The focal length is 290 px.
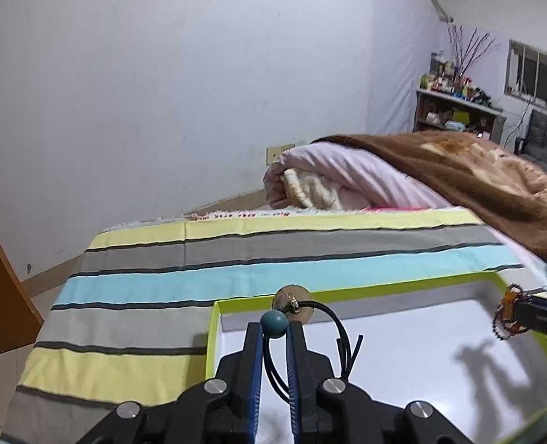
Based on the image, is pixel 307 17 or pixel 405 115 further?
pixel 405 115

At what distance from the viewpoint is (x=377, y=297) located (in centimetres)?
21.9

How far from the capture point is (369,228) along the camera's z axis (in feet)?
1.157

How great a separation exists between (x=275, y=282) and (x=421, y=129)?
237.0 cm

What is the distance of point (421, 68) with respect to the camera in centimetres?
190.1

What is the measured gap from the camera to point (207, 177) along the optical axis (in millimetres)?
1267

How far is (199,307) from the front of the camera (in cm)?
23.7

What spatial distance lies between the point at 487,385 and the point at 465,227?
266 mm

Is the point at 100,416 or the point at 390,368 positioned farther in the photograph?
the point at 390,368

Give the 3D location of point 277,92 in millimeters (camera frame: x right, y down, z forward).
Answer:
(18, -634, 1290)

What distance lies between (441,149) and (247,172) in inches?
35.22

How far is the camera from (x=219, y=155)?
126.0 centimetres

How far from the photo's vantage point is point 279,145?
142.8 centimetres

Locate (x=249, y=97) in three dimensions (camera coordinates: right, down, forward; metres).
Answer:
(-0.106, -0.573, 1.218)

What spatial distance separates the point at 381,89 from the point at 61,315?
6.713 feet

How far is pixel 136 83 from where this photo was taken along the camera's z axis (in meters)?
0.909

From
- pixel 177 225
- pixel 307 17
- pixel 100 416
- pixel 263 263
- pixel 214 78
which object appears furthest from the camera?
pixel 307 17

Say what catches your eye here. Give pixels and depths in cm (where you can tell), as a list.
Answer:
- teal bead [274, 325]: 11.3 cm
- shallow lime-green cardboard tray [523, 424]
- pink quilt [347, 174]: 58.6 cm
